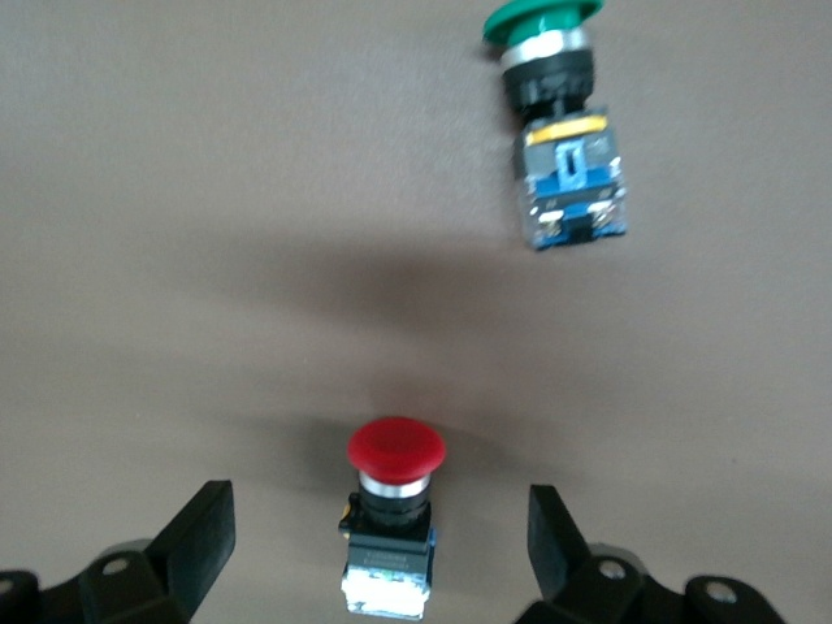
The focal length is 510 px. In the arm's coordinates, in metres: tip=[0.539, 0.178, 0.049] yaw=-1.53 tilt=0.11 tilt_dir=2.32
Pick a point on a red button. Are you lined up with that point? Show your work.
Red button: pixel (397, 449)
Spot straight below the gripper: (396, 457)
Offset right in the image ~ -0.001 m
Offset up in the image ~ 0.001 m
Image right, in the arm's axes = (cos(yaw), sin(yaw)) = (cos(-1.53), sin(-1.53)) = (0.041, -0.999)
Image up, in the arm's axes = (-sin(yaw), cos(yaw)) = (0.999, 0.041)
Move = offset right * image right + offset up * image up = -0.001 * (0.041, -0.999) + 0.001 * (0.999, 0.041) = (0.001, 0.001) m
Goal = tip + move = (0.539, 0.178) + (0.001, 0.001) = (0.540, 0.179) m
Length of the move = sqrt(0.001**2 + 0.001**2) = 0.001 m
Lined up (within 0.02 m)? 0.001 < 0.02, so yes
